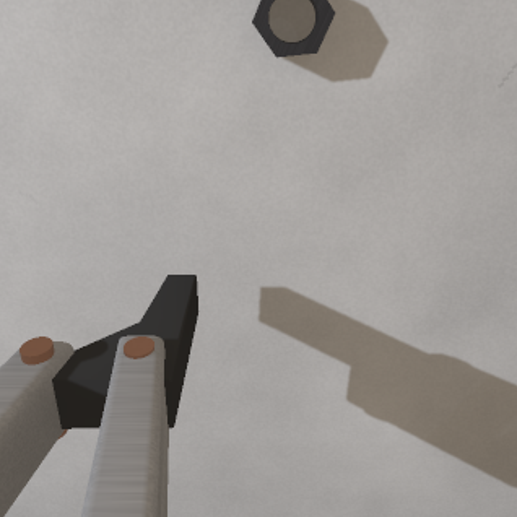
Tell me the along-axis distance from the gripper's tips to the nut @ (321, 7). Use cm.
0.6 cm
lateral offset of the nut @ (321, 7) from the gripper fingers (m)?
0.019 m left
